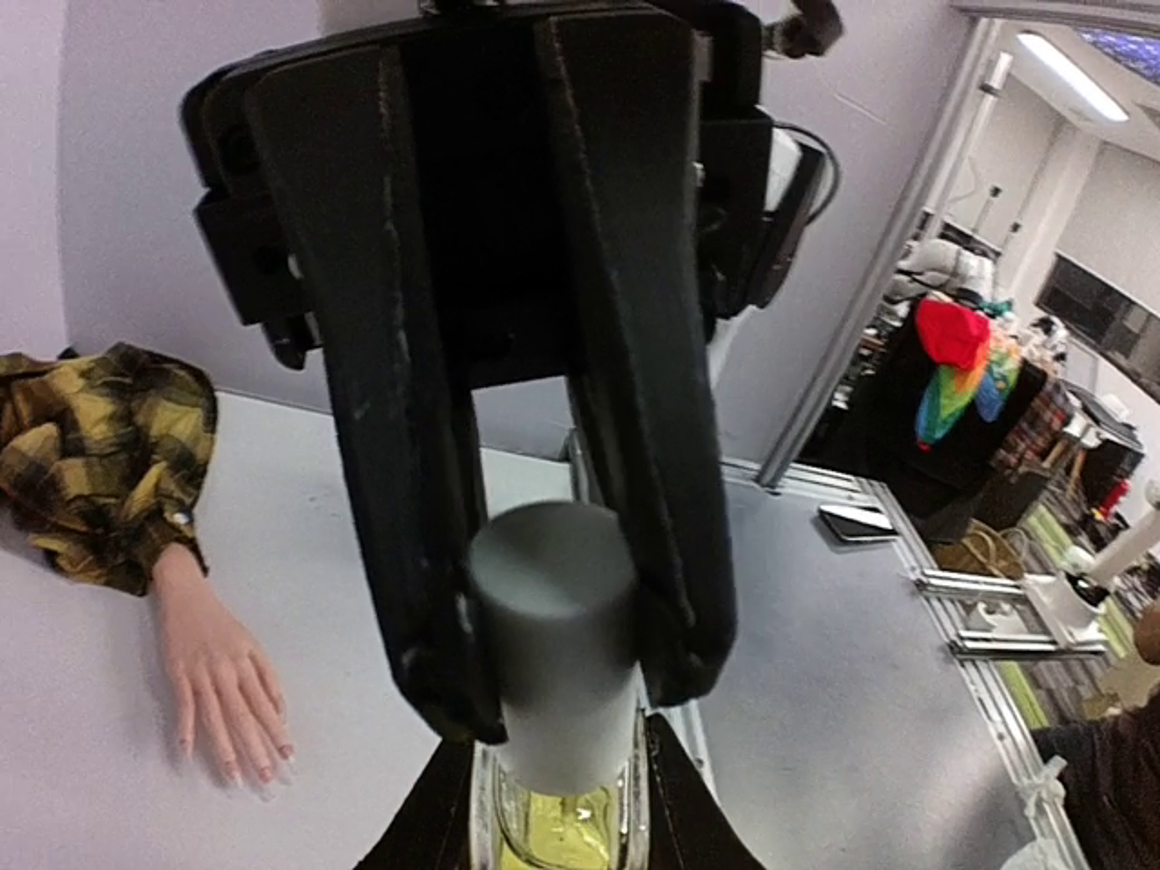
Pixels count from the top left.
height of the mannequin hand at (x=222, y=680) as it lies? Its top is 0.047 m up.
